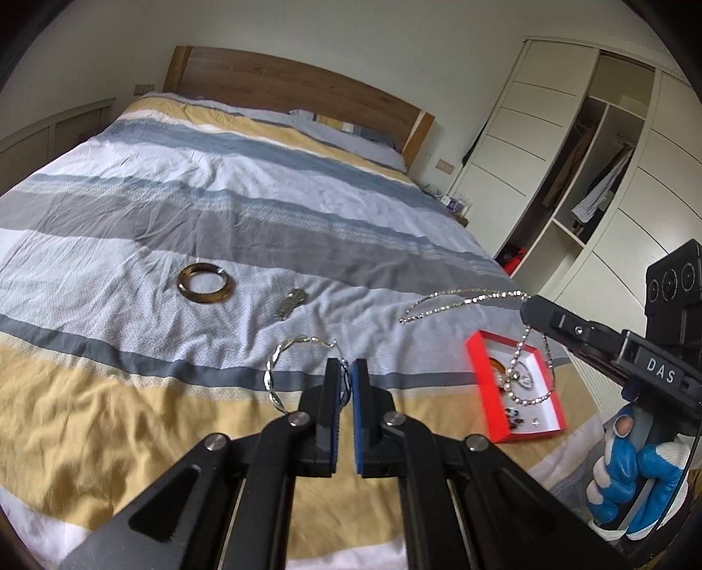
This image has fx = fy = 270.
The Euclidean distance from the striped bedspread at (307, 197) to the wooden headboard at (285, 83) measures 1.243 m.
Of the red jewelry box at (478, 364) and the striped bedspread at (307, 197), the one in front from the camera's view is the red jewelry box.
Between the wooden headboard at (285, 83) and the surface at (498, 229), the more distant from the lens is the surface at (498, 229).
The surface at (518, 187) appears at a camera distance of 1.432 m.
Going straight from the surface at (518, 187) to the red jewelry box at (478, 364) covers 1.614 m.
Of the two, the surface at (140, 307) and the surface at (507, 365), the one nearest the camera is the surface at (140, 307).
